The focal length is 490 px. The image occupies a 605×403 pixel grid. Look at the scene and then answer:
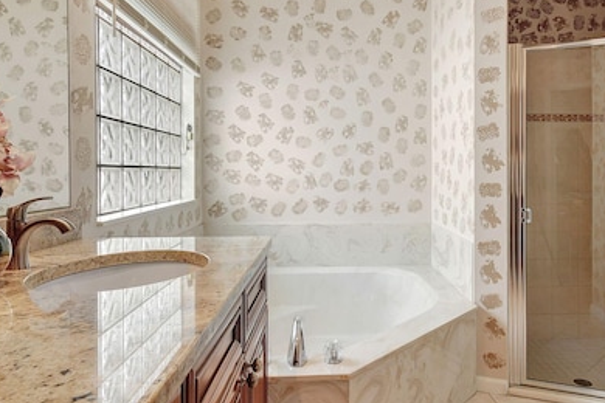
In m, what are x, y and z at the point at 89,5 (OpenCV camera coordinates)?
(-0.70, -0.65, 1.67)

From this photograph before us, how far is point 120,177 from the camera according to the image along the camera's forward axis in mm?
2255

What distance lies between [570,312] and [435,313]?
31.6 inches

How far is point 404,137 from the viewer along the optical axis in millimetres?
3072

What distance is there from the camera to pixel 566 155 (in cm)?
235

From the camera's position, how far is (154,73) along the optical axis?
8.53 ft

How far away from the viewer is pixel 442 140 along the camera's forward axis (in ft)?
9.24

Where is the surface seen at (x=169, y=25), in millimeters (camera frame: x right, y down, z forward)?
(-640, -865, 2429)

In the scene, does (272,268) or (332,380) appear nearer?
(332,380)

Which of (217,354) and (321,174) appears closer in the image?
(217,354)

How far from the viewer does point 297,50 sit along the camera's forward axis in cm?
305

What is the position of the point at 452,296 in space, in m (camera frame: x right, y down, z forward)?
(0.75, 0.47, 2.43)

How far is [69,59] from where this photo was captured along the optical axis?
61.0 inches

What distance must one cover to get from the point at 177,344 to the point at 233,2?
275 cm

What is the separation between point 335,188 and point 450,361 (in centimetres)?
132

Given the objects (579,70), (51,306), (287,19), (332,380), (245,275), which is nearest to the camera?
(51,306)

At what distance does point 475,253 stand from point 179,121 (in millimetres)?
1810

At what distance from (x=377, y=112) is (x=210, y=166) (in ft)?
3.61

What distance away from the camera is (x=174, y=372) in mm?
627

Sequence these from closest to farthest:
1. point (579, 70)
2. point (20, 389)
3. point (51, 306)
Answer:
point (20, 389) → point (51, 306) → point (579, 70)

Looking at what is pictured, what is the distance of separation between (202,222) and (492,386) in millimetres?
1858

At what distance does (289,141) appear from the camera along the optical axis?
3104mm

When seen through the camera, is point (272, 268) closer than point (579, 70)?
No
